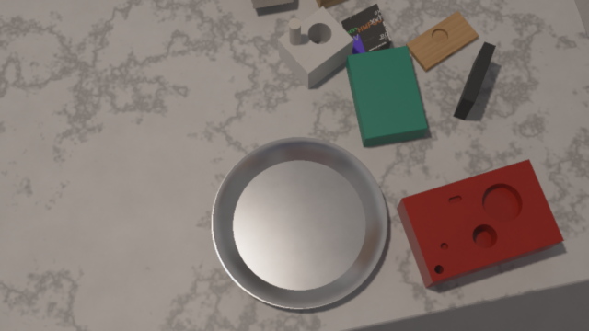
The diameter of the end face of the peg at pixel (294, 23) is 1.6 centimetres.
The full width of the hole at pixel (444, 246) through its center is 0.9 centimetres.
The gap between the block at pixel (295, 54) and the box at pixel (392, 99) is 0.6 centimetres.
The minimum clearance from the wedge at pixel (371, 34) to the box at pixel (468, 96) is 11.8 centimetres.
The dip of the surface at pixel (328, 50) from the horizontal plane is 1°.
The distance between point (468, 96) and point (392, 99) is 10.0 centimetres.
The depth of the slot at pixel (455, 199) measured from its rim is 0.8 centimetres.
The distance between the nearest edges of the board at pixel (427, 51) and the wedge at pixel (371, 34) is 2.2 centimetres.
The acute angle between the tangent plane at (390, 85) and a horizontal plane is 0°.
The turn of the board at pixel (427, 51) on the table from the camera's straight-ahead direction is 58°.
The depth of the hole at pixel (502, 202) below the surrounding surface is 1.8 centimetres.
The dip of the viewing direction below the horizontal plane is 73°.
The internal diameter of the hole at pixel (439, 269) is 1.1 centimetres.
